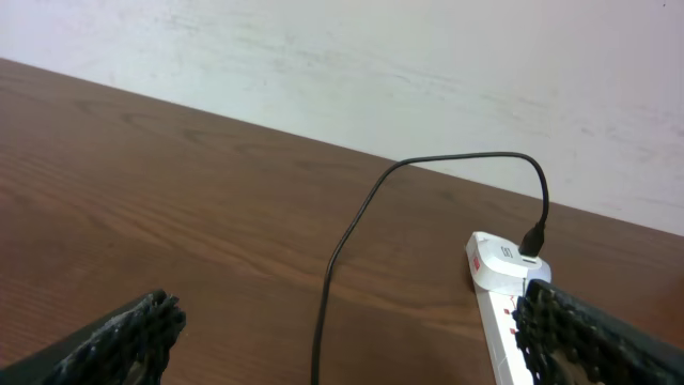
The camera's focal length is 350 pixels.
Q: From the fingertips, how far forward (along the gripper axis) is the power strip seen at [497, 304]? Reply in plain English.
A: Along the tool axis, the power strip seen at [497, 304] sits beyond the tool tip by 17.6 centimetres.
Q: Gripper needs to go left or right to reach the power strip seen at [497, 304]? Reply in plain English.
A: To grasp the power strip seen at [497, 304], the jaws have to slide right.
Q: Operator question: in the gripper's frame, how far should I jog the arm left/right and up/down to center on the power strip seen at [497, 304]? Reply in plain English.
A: To center the power strip seen at [497, 304] on the tool axis, the gripper moves 14.6 centimetres to the right and 15.7 centimetres down.
